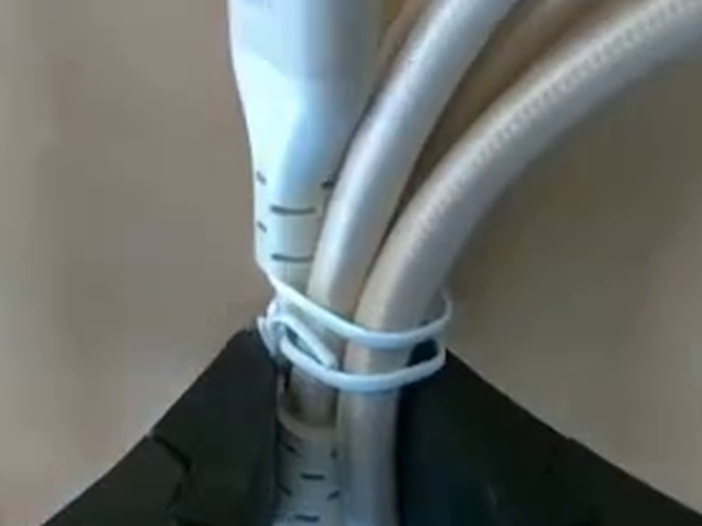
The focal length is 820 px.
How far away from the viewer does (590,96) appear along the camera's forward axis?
7.5 centimetres

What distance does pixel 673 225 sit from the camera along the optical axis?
87 mm

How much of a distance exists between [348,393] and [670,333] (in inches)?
1.36

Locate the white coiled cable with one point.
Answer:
(499,106)

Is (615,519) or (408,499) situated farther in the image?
(408,499)

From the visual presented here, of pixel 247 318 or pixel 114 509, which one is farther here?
pixel 247 318

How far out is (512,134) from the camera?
0.249ft

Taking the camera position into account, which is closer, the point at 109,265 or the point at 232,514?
the point at 232,514

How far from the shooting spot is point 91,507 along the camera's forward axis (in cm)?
6.1

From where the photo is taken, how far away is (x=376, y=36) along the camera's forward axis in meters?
0.075

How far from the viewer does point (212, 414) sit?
0.079 meters

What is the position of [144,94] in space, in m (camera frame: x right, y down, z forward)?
(-0.020, -0.016, 0.075)

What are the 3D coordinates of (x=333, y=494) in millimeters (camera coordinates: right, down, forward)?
(-2, 26, 94)

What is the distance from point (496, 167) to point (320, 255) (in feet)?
0.062

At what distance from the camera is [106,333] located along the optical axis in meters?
0.085

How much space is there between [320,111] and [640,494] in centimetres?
4.2

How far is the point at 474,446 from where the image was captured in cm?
7.4
